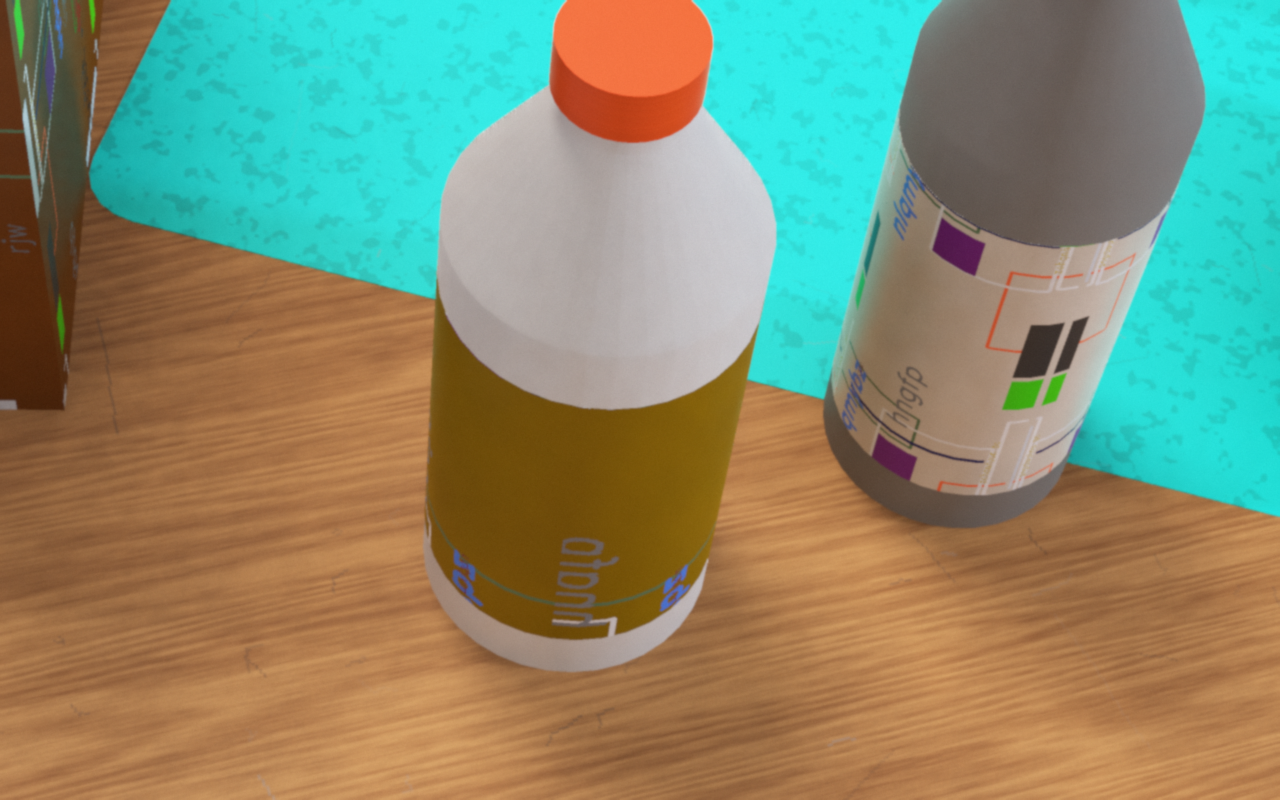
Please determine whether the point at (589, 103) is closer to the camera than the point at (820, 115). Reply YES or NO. YES.
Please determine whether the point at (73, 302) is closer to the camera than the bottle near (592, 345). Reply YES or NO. NO.
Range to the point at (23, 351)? About 63.0 cm.
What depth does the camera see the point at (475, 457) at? About 56.7 cm.
